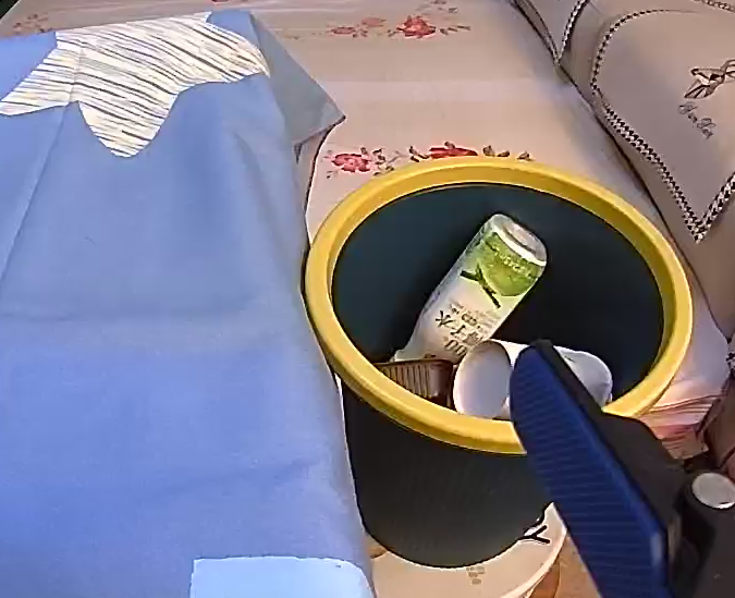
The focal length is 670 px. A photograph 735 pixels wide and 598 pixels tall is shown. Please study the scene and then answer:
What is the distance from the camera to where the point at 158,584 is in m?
0.21

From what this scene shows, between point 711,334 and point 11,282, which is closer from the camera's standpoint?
point 11,282

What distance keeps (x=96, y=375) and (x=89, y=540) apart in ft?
0.26

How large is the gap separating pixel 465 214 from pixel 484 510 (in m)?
0.21

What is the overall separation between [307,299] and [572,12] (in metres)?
1.37

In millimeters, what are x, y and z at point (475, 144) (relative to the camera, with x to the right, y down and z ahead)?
(232, -317, 1375)

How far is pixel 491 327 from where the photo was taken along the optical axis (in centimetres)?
47.3

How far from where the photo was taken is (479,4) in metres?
1.98

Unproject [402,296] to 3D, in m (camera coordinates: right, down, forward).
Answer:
(0.026, -0.001, 0.507)

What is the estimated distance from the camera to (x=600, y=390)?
0.42 metres

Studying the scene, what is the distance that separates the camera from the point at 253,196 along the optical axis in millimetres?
361

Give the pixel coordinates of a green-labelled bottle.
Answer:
(487,283)

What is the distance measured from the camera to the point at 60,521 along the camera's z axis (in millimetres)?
220

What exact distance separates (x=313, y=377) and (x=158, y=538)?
0.310ft

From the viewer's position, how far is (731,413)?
36.47 inches

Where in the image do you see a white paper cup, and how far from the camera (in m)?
[480, 378], 0.418 m

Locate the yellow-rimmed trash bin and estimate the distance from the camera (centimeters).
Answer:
[495,186], 46.7 centimeters

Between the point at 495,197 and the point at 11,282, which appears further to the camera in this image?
the point at 495,197

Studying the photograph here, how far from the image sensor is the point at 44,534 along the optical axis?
0.21m

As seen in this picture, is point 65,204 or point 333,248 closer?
point 65,204
